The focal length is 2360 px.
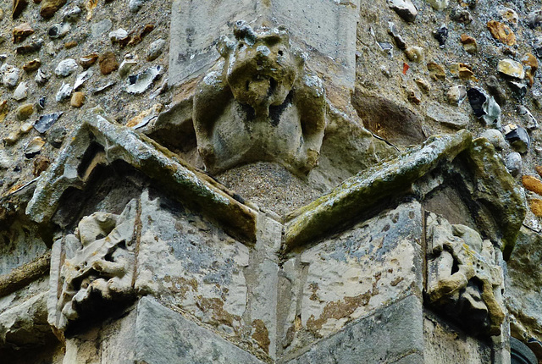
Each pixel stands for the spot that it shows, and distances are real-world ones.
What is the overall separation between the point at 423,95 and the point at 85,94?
1.49 m

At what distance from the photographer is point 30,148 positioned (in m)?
10.2

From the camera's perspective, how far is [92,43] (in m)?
10.6

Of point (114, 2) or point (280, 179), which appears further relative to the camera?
point (114, 2)

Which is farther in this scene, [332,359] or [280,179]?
[280,179]

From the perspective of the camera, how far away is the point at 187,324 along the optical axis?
6.62 meters

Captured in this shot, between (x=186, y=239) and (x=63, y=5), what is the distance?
4644 mm

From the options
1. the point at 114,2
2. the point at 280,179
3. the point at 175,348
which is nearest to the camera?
the point at 175,348

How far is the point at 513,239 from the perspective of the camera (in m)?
7.65

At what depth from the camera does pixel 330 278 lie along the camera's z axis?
23.4 feet

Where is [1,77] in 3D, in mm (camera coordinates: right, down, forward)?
(-1294, -502, 11344)

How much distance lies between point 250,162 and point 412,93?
1.66 metres

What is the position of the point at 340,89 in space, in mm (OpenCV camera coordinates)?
(261, -347, 8844)

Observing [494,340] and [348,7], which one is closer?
[494,340]

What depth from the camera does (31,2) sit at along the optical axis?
11.9 metres

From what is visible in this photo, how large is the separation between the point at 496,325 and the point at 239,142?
4.89ft

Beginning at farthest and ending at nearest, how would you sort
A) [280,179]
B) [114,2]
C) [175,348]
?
[114,2]
[280,179]
[175,348]

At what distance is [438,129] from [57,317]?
2.97 meters

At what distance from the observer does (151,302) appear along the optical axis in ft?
21.4

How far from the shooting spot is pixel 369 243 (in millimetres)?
7055

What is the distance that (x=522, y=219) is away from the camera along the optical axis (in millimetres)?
7629

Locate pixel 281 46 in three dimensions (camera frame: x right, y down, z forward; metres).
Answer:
(0.03, -0.45, 7.78)

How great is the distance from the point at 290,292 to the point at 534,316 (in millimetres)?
1728
